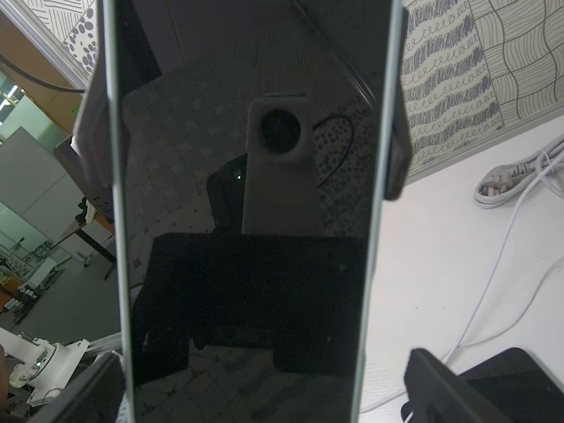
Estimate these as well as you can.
- As seen by the hand camera, should the hand move up or down to line up on the phone at (255, 21)?
= up
